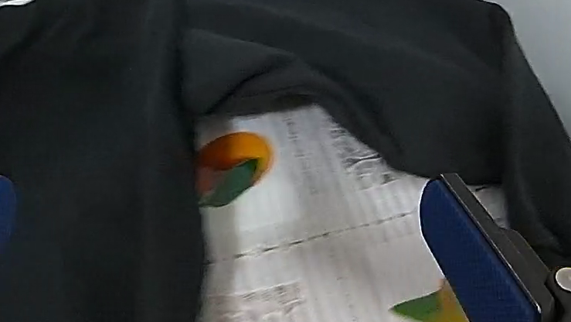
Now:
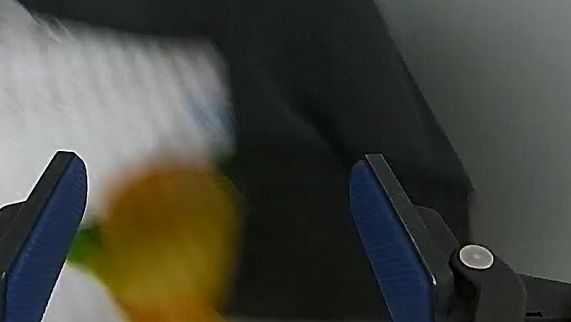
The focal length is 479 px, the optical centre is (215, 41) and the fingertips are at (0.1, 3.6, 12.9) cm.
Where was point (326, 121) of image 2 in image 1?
[560, 234]
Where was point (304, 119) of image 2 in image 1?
[551, 234]
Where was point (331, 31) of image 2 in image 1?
[555, 174]
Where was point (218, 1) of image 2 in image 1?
[490, 151]
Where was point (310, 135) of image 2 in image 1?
[556, 245]
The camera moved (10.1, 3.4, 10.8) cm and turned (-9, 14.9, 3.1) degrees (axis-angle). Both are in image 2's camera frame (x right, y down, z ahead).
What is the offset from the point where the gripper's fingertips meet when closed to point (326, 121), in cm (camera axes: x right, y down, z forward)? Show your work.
Match in image 1: (560, 234)
Lens distortion: too large to triangulate
Depth: about 16.5 cm
Right of the camera = (x - centre x) * depth / focal length = (326 - 215) * 16.5 / 479 = 3.8 cm
Down from the camera = (y - centre y) * depth / focal length = (121 - 41) * 16.5 / 479 = 2.8 cm
From the fingertips = (right, down, depth) - fingertips = (3.8, 2.8, 16.5) - (0.1, 3.6, 12.9) = (3.7, -0.8, 3.6) cm
Between the fingers? no
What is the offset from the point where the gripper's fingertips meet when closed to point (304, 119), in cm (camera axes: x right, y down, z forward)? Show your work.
Match in image 1: (551, 234)
Lens distortion: too large to triangulate
Depth: about 16.5 cm
Right of the camera = (x - centre x) * depth / focal length = (304 - 215) * 16.5 / 479 = 3.1 cm
Down from the camera = (y - centre y) * depth / focal length = (119 - 41) * 16.5 / 479 = 2.7 cm
From the fingertips = (right, down, depth) - fingertips = (3.1, 2.7, 16.5) - (0.1, 3.6, 12.9) = (3.0, -0.9, 3.6) cm
Between the fingers? no
